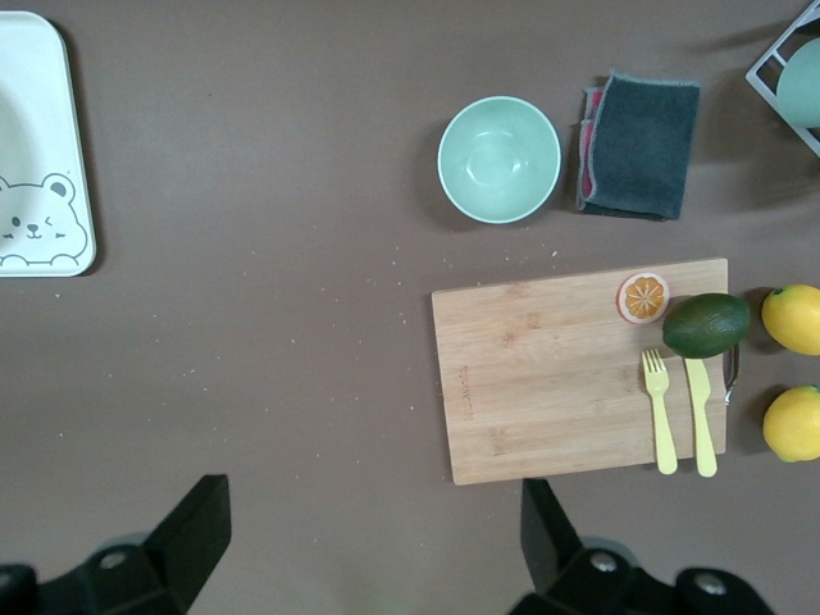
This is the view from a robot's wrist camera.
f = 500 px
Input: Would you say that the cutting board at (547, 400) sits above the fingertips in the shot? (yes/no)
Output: Yes.
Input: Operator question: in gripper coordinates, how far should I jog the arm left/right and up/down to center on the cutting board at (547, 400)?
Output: 7 in right; 4 in down.
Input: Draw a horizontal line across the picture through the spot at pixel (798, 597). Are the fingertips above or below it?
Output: Above.
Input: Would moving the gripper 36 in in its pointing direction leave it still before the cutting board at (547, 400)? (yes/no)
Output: No.
